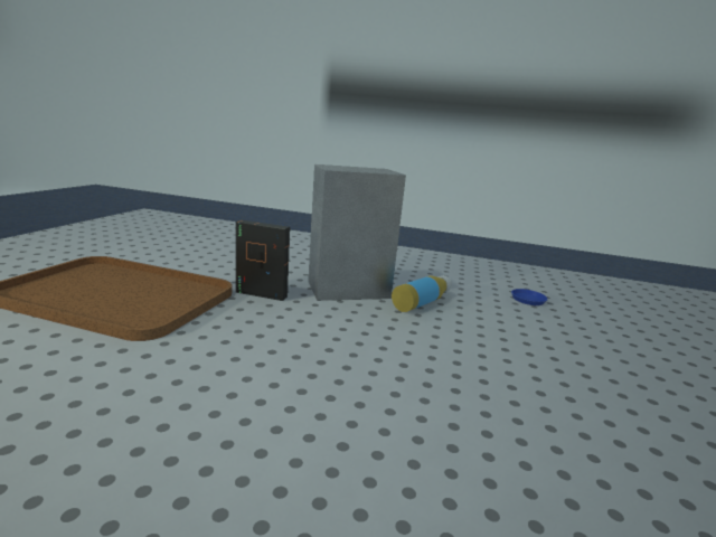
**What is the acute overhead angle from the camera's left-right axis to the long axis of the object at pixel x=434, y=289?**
around 47°

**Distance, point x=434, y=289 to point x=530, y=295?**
around 221mm

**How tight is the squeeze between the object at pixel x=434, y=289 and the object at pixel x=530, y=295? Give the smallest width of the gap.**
around 121mm

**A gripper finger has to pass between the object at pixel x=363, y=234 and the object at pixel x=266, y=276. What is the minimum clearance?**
around 46mm

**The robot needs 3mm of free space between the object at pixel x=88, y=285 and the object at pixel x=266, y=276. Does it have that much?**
yes

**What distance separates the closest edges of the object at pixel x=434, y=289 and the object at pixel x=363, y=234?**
around 21mm

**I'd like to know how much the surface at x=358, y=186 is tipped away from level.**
around 90°

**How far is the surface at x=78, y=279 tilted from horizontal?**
around 0°

